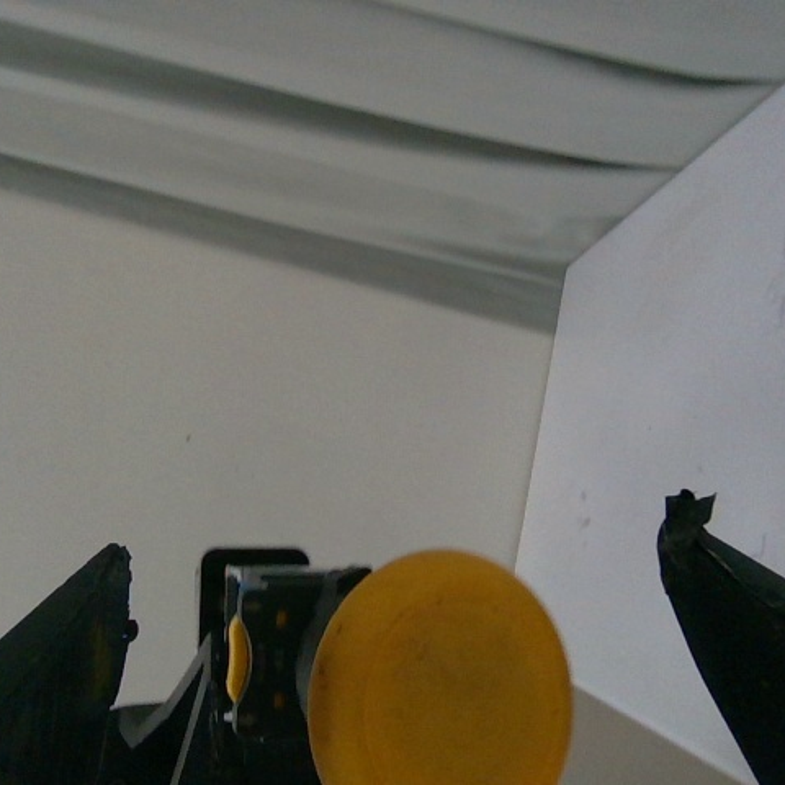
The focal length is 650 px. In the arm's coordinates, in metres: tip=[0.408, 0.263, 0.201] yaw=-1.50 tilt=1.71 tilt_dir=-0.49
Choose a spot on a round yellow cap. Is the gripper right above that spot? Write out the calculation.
Round yellow cap: at (440, 682)
Spot straight below the gripper: right of the image
Offset right in the image ≈ -0.010 m
Offset up in the image ≈ -0.019 m
Image right, in the arm's axes = (cos(yaw), sin(yaw)) = (cos(-1.50), sin(-1.50)) = (0.071, -0.997)
Image up, in the arm's axes = (-sin(yaw), cos(yaw)) = (0.997, 0.071)
Move = offset right · image right + offset up · image up = -0.010 · (0.071, -0.997) + (-0.019) · (0.997, 0.071) = (-0.020, 0.009) m
Target = tip + move = (0.408, 0.263) + (-0.020, 0.009) = (0.388, 0.272) m
Length of the move = √((-0.020)² + 0.009²) = 0.022 m
Lined up (within 0.02 m)? 0.022 ≥ 0.02, so no
